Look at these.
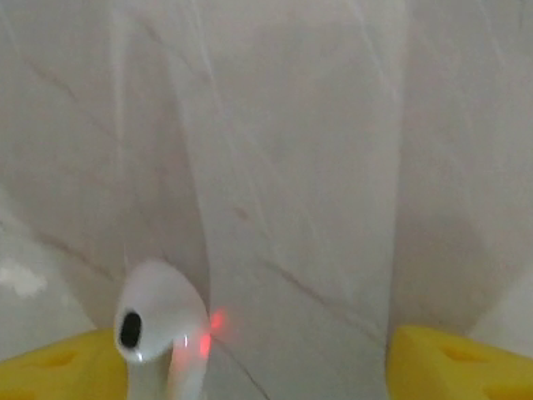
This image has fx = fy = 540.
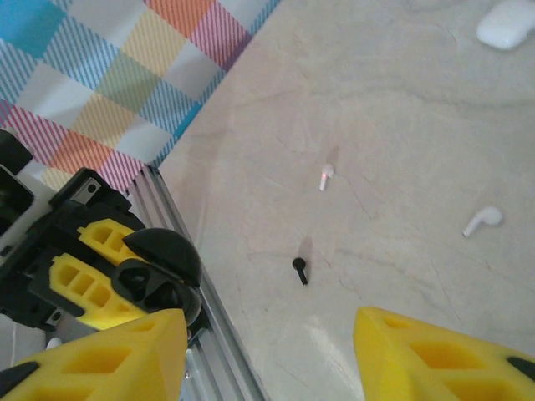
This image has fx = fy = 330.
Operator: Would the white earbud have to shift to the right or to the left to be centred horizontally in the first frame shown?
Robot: right
